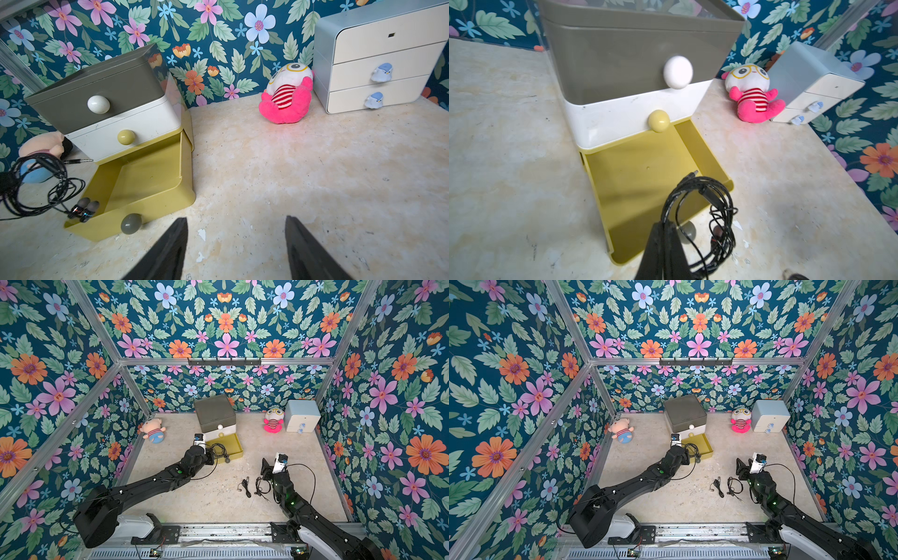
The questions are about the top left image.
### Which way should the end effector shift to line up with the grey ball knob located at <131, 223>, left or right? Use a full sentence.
To bring the tool in line with the grey ball knob located at <131, 223>, nudge it left.

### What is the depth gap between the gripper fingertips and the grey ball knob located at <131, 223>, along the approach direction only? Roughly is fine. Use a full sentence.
Counting only the direction the gripper points, the grey ball knob located at <131, 223> is ahead of the jaw tips by 4 inches.

